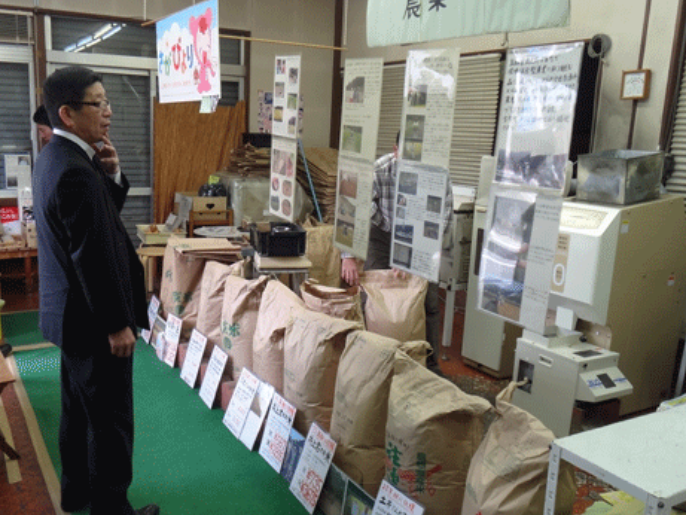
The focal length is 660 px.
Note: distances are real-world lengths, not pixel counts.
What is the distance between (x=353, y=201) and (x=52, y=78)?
1490 millimetres

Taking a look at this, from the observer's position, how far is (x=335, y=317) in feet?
9.43

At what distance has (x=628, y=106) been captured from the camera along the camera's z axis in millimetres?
4345

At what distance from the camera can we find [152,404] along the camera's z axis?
358 cm

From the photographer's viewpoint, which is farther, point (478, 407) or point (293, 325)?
point (293, 325)

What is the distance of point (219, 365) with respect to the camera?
352 centimetres

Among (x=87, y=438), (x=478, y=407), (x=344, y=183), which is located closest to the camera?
(x=478, y=407)

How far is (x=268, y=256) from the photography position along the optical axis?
3.87 metres

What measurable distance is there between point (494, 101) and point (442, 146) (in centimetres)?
281

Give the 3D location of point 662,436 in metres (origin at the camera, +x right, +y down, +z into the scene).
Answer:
(0.81, 0.45, 1.68)

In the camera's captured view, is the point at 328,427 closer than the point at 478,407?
No

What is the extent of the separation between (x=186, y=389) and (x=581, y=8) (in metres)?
3.62

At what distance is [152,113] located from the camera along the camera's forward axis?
6.68 metres

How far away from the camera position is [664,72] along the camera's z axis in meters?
4.12

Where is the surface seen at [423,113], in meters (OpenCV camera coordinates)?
(0.32, -0.57, 2.66)

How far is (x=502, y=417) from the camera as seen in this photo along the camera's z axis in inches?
77.0

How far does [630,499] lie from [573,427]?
1545 millimetres

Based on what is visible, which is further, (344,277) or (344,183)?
(344,277)

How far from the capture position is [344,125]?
3208 millimetres

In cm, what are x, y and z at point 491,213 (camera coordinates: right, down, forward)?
(54, -16, 242)

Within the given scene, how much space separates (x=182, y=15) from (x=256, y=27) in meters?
3.22

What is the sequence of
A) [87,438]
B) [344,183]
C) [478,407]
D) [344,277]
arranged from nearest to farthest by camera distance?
[478,407] → [87,438] → [344,183] → [344,277]

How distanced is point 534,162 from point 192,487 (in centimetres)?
193
